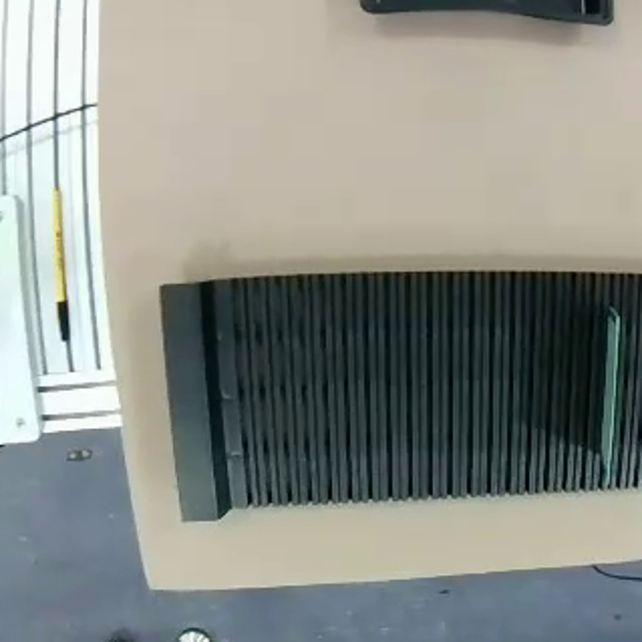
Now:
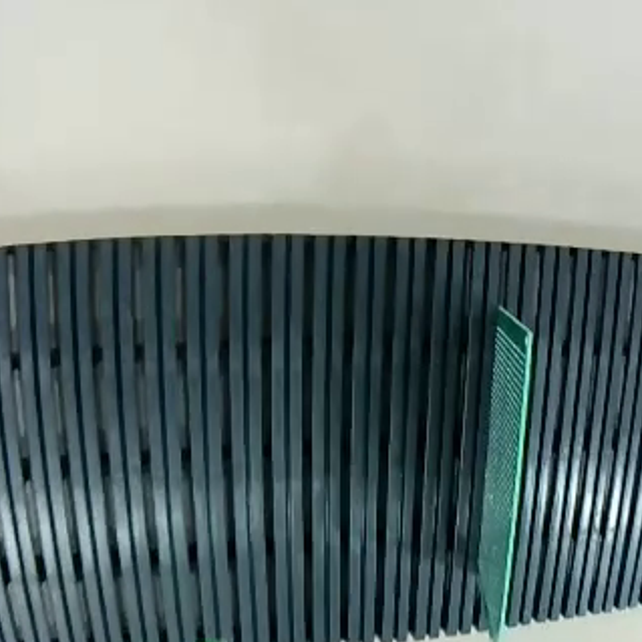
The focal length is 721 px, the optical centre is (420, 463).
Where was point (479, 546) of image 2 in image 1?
[601, 438]
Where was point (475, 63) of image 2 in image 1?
[587, 169]
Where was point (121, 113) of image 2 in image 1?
[399, 201]
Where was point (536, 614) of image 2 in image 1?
[635, 483]
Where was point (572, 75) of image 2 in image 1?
out of view
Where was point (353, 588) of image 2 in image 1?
[524, 461]
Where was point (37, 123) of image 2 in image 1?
[352, 205]
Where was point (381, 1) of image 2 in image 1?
[534, 136]
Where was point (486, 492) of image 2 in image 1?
[598, 408]
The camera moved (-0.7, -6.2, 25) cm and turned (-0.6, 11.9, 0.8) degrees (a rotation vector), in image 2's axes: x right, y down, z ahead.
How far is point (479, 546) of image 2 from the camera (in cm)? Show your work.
Same point in image 1: (601, 438)
Lens distortion: small
With the camera's turn undone = (601, 438) rotated by (0.6, -11.9, -0.8) degrees = (447, 430)
Shift in y = 430 - 546 = -116 px
Pixels from centre = 430 - 463 = -33 px
Depth = (focal length * move down - pixels from centre * move ahead) / shift = (721 * (-6.2) - (-33) * 25) / (-116) = (-4470.2 - (-825)) / (-116) = -3645.2 / (-116) = 31.4 cm
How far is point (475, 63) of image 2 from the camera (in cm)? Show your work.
Same point in image 1: (587, 169)
Lens distortion: too large to triangulate
Estimated depth ≈ 27.4 cm
